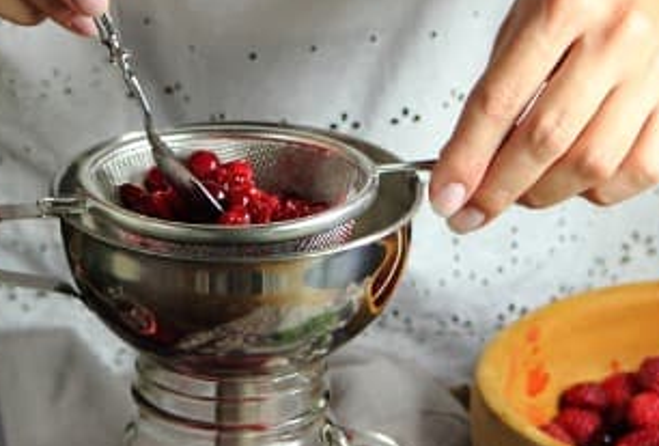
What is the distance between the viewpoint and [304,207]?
114 centimetres

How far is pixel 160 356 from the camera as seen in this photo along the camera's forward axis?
1.14m

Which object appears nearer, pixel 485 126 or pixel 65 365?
pixel 485 126

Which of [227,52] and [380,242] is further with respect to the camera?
[227,52]

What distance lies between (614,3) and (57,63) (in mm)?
490

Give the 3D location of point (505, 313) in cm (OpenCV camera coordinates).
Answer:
(14, 7, 166)

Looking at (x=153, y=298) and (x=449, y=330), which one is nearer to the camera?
(x=153, y=298)

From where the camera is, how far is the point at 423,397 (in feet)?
4.81

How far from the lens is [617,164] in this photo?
118cm

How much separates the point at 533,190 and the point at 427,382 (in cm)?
33

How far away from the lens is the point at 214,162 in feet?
3.80

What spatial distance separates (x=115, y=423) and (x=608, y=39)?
1.61 feet

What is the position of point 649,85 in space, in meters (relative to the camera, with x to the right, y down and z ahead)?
(0.17, -0.08, 1.18)

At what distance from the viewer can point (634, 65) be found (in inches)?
46.2

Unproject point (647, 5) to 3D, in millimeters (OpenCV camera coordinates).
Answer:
(176, -121, 1199)

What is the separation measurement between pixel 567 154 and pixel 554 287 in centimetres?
52

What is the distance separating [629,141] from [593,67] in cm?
5

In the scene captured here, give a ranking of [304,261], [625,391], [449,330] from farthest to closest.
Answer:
[449,330], [625,391], [304,261]

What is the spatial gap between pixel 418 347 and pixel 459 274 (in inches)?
2.7

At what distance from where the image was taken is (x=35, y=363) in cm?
152

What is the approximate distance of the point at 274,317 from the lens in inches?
43.2

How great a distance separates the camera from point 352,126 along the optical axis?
155 centimetres

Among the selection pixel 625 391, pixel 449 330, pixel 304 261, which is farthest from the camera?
pixel 449 330
